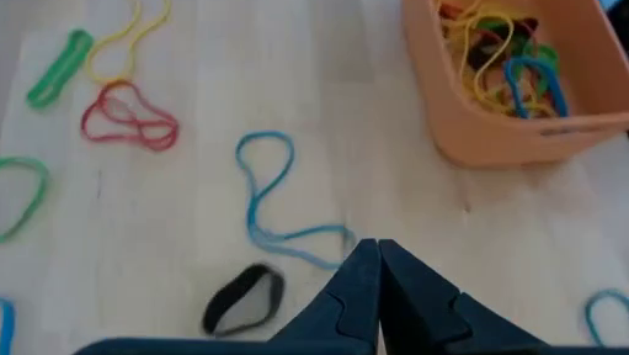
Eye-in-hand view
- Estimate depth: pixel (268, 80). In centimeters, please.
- 31.6 cm.
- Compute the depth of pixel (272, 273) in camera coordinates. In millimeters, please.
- 251 mm.
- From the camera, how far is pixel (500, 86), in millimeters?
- 304 mm.
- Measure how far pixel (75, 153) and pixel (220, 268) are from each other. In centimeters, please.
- 13.7 cm.
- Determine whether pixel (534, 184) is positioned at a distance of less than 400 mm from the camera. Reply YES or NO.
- YES.
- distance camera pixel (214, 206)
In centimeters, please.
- 27.1 cm.
